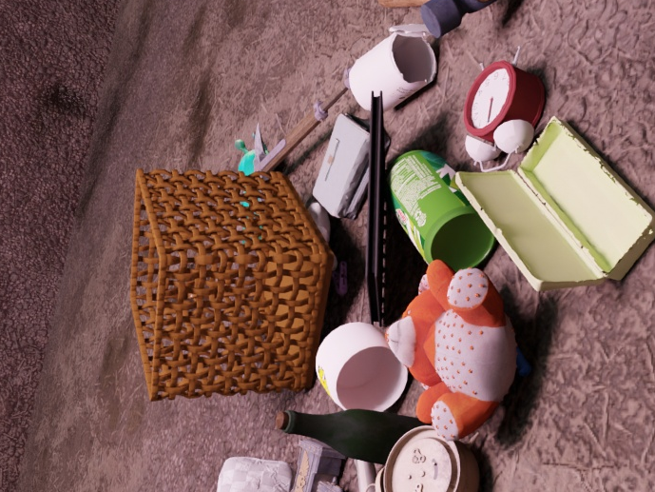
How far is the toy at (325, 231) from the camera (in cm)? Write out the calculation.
Edge pixels: (311, 202), (336, 268)
Physical size across the line of sight: about 10.0 cm
Size in pixels = sqrt((336 - 311)^2 + (268 - 202)^2) = 71 px
Focal length: about 870 px
Distance from the camera = focal length * physical size / size in pixels = 870 * 10.0 / 71 = 122.5 cm
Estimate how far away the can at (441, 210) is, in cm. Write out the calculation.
Edge pixels: (403, 153), (470, 267)
Physical size across the line of sight: about 14.3 cm
Size in pixels = sqrt((470 - 403)^2 + (267 - 153)^2) = 132 px
Distance from the camera = focal length * physical size / size in pixels = 870 * 14.3 / 132 = 94.2 cm
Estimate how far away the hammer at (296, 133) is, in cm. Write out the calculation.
Edge pixels: (345, 83), (262, 171)
Physical size across the line of sight: about 17.8 cm
Size in pixels = sqrt((345 - 262)^2 + (171 - 83)^2) = 121 px
Distance from the camera = focal length * physical size / size in pixels = 870 * 17.8 / 121 = 128.0 cm
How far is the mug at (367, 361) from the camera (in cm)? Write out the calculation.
Edge pixels: (314, 368), (407, 368)
Physical size across the line of sight: about 10.5 cm
Size in pixels = 407 - 314 = 93 px
Distance from the camera = focal length * physical size / size in pixels = 870 * 10.5 / 93 = 98.2 cm
